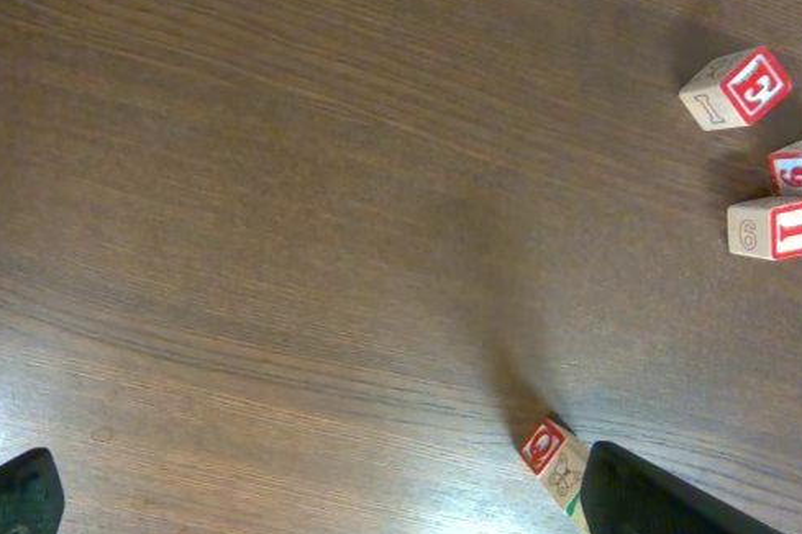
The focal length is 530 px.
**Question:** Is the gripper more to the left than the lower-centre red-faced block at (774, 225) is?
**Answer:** yes

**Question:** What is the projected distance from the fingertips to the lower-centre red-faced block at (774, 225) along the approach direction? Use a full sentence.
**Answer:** For the fingertips to be even with the lower-centre red-faced block at (774, 225), the arm must advance 0.208 m.

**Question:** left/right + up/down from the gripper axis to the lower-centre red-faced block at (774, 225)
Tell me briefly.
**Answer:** Move 0.249 m right and 0.026 m down.

